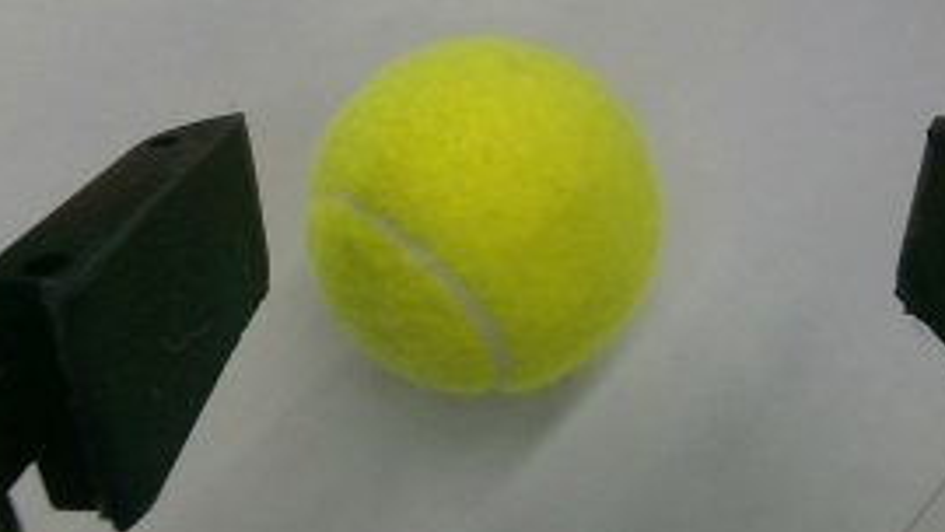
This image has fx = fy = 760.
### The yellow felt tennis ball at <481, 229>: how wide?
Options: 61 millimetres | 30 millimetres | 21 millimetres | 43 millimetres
61 millimetres

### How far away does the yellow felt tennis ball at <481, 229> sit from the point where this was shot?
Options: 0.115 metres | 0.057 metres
0.115 metres

